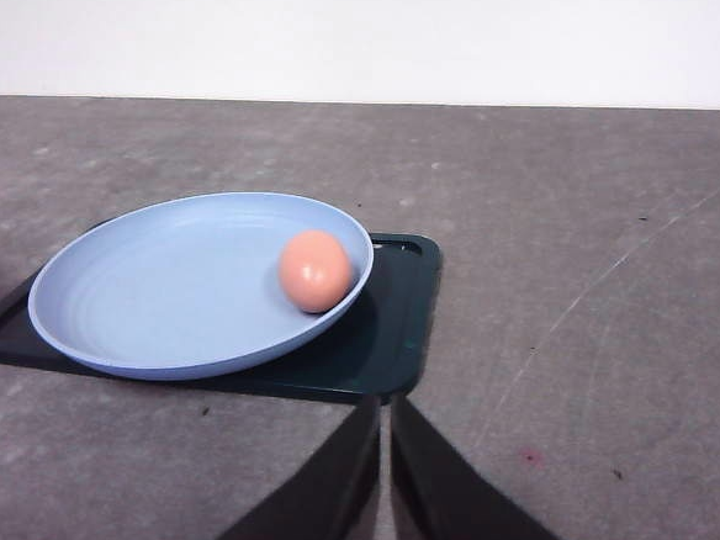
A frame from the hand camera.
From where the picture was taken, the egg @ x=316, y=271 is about 31.8 cm away.
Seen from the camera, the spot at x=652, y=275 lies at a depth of 37.0 cm.
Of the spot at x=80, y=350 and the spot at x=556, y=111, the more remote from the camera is the spot at x=556, y=111.
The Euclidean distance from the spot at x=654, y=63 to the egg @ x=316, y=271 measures 54.7 cm.
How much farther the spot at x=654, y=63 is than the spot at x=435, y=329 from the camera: 31.0 cm.
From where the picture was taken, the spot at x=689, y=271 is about 37.1 cm away.
